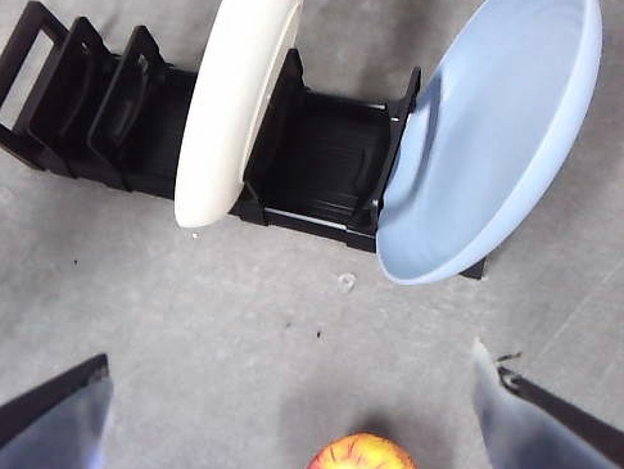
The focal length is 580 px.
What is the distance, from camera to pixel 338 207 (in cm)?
43.9

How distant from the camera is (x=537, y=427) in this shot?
0.295 feet

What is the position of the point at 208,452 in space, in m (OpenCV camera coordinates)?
(-0.015, 0.033, 0.085)

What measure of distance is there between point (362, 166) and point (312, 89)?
0.292 feet

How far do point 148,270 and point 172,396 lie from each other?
103 mm

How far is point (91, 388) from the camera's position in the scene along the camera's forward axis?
3.85 inches

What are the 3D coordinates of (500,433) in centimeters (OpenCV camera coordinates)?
(3.3, 3.5, 10.1)

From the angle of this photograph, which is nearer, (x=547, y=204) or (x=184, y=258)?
(x=547, y=204)

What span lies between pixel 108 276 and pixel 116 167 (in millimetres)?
88

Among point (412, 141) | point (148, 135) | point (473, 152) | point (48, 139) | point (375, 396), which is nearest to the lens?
point (473, 152)

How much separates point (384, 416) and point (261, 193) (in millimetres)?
182

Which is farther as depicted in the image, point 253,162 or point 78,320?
point 78,320

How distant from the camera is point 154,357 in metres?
0.433

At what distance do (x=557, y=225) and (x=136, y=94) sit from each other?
33.3 centimetres

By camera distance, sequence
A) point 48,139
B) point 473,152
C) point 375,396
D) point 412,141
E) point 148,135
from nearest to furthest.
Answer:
point 473,152
point 375,396
point 412,141
point 48,139
point 148,135

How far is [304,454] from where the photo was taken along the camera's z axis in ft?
1.284

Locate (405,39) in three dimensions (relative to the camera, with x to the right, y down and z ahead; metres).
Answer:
(0.077, -0.161, 0.490)

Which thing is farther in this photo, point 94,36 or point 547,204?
point 94,36

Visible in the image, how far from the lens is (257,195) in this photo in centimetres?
41.7

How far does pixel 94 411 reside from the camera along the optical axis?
99 mm

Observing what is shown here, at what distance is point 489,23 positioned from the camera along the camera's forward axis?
1.245 ft

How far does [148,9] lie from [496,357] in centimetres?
43.9

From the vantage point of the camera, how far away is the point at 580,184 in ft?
1.369
